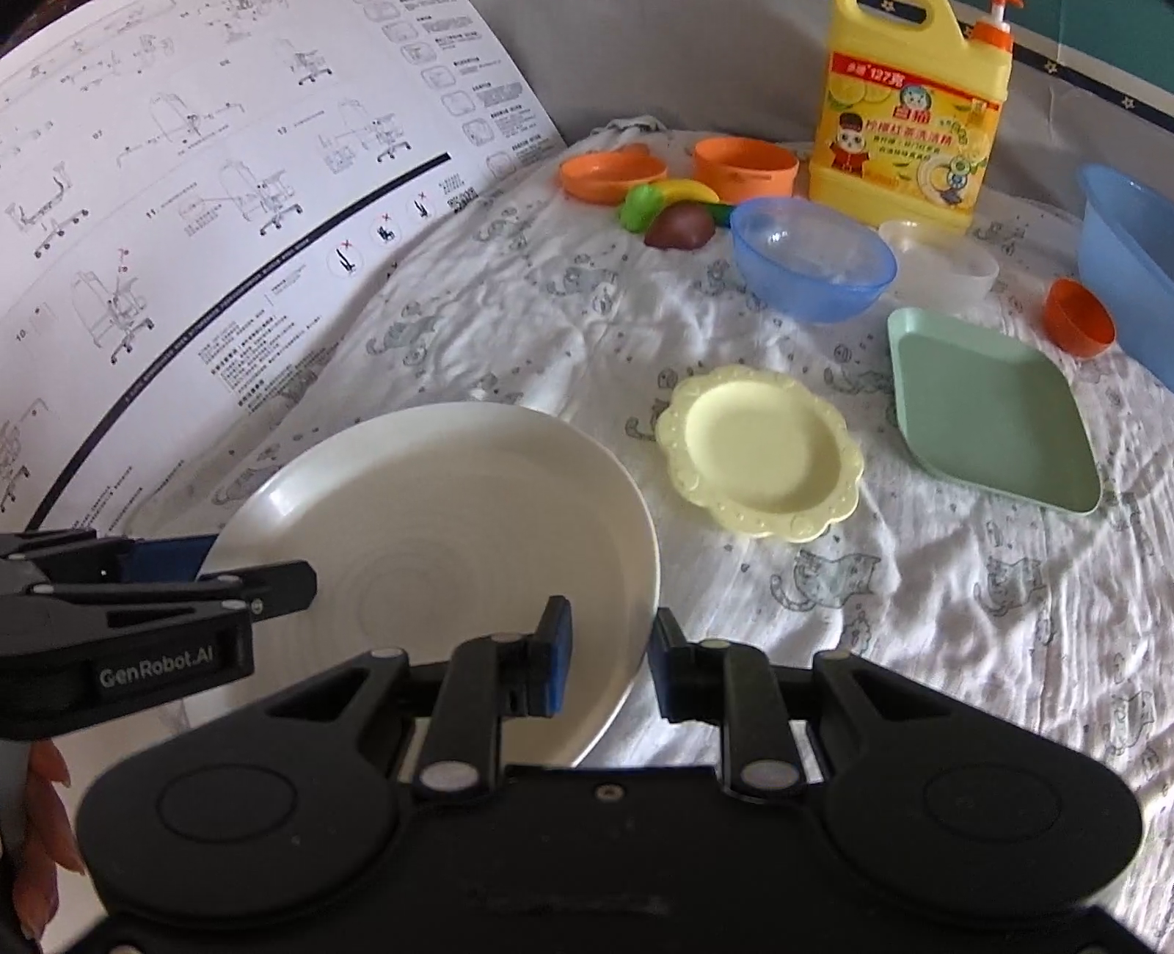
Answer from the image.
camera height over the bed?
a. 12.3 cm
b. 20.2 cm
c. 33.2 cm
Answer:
b
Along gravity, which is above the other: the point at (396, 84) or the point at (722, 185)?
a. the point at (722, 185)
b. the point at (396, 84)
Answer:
b
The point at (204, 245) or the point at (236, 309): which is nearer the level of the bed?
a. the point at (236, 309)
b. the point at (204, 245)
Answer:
a
